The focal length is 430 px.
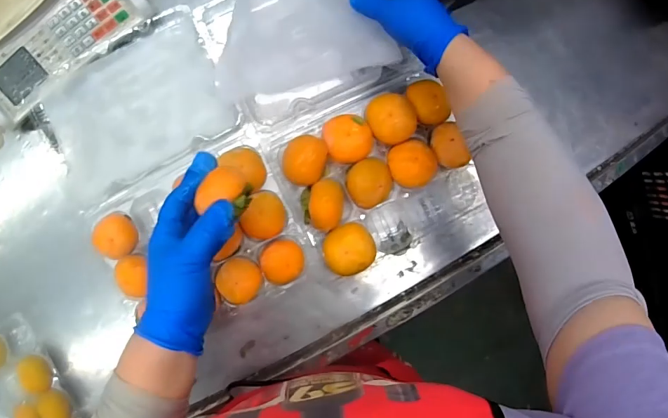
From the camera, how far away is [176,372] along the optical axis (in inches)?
12.62

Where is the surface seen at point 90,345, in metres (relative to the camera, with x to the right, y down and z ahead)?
(-0.303, 0.167, 0.460)

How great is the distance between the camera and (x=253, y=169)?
1.467ft

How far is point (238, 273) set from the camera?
444mm

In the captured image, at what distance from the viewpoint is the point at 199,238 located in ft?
1.058

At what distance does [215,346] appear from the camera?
0.483 metres

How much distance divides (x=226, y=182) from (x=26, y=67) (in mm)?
302

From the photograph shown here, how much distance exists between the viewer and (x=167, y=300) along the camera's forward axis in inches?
12.44

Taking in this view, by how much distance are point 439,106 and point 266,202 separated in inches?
8.55

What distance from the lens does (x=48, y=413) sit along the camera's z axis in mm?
418

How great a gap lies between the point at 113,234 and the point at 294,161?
0.210m

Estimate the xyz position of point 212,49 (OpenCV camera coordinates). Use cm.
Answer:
(-12.5, -18.1, 44.4)

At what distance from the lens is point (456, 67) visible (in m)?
0.349

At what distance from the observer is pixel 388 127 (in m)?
0.454

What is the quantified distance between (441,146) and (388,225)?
0.112 meters

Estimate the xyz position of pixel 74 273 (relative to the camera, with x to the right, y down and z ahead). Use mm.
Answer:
(-313, 71, 454)
